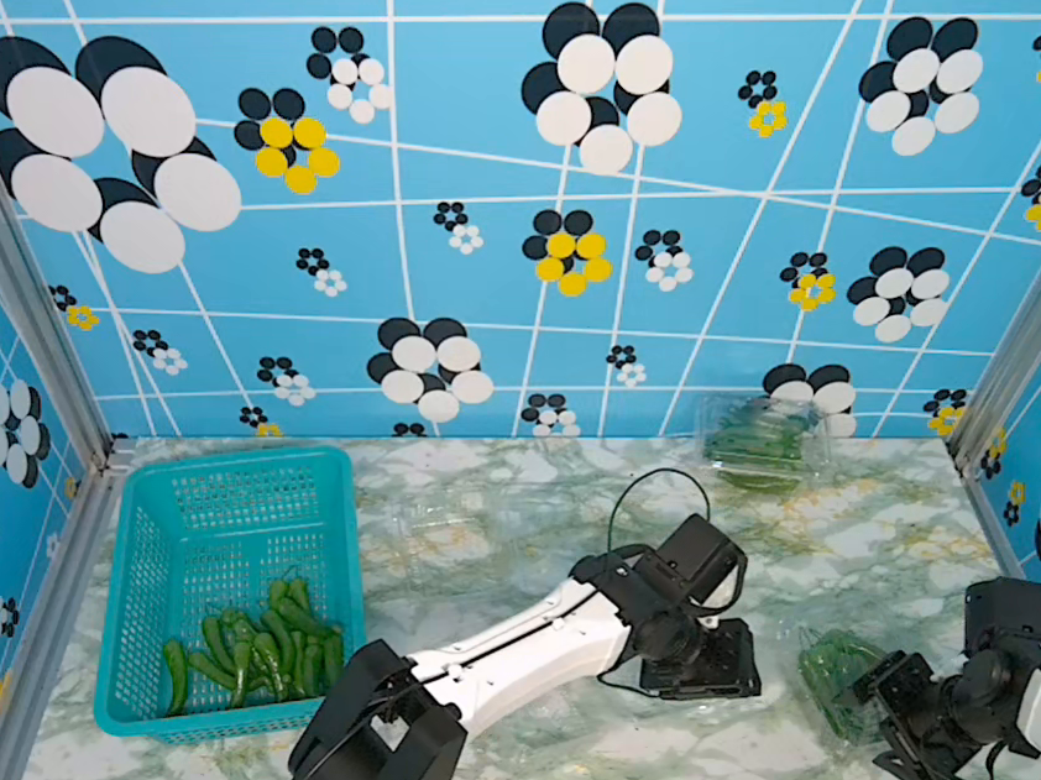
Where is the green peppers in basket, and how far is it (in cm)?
(236, 652), 96.8 cm
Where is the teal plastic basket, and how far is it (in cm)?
(228, 561), 111.2 cm
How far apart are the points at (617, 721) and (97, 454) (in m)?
0.790
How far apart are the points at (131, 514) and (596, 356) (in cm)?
59.8
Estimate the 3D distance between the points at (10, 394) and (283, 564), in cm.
37.3
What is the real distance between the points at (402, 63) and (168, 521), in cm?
56.6
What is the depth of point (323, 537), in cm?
113.2
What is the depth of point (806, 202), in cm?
99.9
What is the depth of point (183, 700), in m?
0.979
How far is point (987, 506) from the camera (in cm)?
122.5
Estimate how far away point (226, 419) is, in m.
1.247
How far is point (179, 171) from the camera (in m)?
0.964
